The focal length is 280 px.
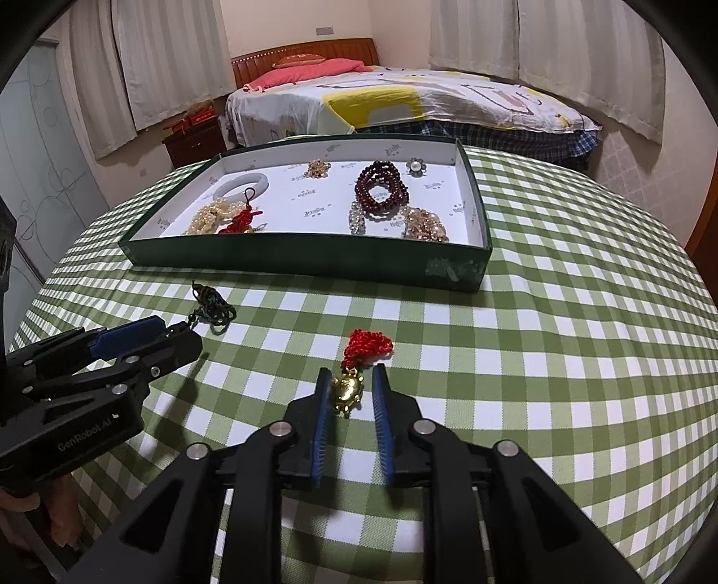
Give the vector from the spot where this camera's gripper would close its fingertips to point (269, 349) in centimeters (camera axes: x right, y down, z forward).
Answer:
(-4.6, -1.4, 1.8)

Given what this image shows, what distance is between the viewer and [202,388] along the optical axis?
0.14 meters

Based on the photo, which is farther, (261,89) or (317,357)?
(261,89)

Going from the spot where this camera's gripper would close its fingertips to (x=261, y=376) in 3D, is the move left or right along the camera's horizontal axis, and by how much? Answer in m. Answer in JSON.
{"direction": "left", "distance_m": 0.048}

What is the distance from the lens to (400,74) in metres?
0.94

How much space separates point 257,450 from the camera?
6.5 centimetres

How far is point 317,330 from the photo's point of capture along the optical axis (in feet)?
0.50

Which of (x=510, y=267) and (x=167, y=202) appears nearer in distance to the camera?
(x=510, y=267)

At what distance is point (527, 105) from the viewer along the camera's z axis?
25.32 inches

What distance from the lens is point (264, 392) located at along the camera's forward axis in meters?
0.13

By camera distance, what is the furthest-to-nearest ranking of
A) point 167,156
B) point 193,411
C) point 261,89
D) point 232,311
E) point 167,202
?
point 167,156, point 261,89, point 167,202, point 232,311, point 193,411

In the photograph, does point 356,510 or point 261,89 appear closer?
point 356,510

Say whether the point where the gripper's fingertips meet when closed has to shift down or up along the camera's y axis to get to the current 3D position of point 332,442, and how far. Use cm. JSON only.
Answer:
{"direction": "down", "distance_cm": 2.3}

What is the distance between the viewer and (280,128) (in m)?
0.65

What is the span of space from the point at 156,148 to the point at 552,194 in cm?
267.5

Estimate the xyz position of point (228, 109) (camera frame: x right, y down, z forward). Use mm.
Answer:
(-936, -1531, 1551)

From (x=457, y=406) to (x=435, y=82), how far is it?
927 millimetres

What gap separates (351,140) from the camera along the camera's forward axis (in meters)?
0.28

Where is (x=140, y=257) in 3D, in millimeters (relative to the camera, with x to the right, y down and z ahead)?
(-209, -51, 211)

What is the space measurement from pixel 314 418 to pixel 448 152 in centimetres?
30.7

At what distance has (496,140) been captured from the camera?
1.973 ft

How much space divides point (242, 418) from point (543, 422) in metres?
0.15

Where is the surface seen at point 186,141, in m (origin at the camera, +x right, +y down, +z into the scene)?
(-1.228, -1.246, 1.503)

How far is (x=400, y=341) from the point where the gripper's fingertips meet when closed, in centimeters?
3.4

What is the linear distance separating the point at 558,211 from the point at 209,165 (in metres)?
0.44

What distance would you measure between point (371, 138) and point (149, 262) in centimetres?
27.8

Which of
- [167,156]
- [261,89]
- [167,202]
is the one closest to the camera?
[167,202]
